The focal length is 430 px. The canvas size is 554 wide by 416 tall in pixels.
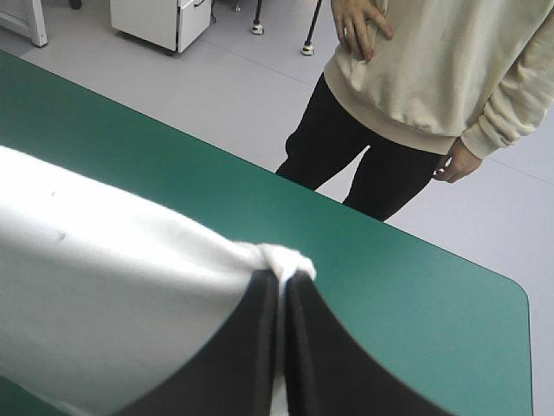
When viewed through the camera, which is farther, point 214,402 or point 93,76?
point 93,76

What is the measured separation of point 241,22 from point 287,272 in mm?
3116

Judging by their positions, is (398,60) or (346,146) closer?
(398,60)

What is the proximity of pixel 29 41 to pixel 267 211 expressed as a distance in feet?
7.37

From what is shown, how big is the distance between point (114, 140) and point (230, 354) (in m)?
0.74

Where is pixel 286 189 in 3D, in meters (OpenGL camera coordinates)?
(0.020, -0.003, -0.763)

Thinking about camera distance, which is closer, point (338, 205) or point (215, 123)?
point (338, 205)

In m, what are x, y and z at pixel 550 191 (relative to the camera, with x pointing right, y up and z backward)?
(1.423, -0.022, -2.233)

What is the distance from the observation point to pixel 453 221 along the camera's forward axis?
1935 millimetres

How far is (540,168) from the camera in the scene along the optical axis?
92.77 inches

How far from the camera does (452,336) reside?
24.58 inches

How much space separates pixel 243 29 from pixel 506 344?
2700mm

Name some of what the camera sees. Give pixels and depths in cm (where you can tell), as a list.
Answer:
- table (415, 295): 66.1 cm
- shirt (113, 287)

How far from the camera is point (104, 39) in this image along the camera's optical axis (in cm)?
249.0

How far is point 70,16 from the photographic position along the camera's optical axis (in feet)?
8.44

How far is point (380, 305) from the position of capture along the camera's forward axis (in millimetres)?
634

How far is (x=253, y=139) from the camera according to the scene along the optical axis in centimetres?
218.0

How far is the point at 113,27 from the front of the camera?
249.7cm
